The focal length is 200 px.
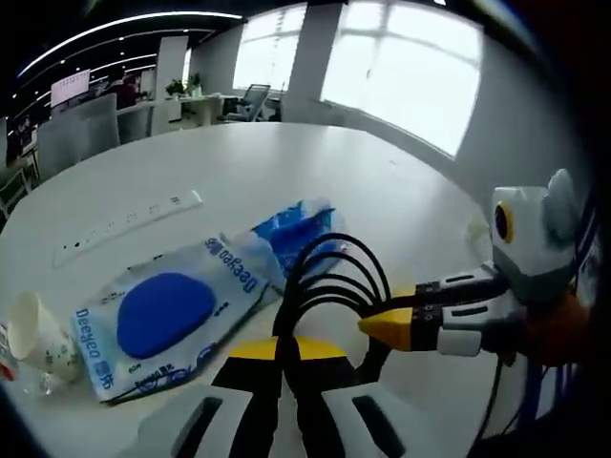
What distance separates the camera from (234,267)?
212 mm

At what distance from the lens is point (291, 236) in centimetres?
24.8

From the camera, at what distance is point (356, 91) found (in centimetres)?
163.2

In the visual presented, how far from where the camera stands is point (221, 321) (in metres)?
0.17

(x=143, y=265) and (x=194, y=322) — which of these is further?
(x=143, y=265)

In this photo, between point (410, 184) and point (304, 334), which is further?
point (410, 184)

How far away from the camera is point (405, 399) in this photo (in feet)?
0.46

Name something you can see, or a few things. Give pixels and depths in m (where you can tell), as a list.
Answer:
- white-and-blue pouch (167, 315): 0.158 m
- blue wipes pack (291, 229): 0.249 m
- paper cup (38, 334)
- white table (286, 162): 0.459 m

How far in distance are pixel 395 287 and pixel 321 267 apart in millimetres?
109

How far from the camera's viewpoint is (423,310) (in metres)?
0.10

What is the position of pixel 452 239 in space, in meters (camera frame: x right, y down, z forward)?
(0.355, -0.003, 0.363)

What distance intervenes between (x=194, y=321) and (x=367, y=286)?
0.20 meters

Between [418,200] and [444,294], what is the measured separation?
0.42 m

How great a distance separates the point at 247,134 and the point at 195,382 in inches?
26.94

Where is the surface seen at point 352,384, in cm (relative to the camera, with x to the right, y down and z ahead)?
(1.9, 5.1, 5.7)

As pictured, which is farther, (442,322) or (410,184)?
(410,184)

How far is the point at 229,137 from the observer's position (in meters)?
0.56

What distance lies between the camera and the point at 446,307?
0.316 feet
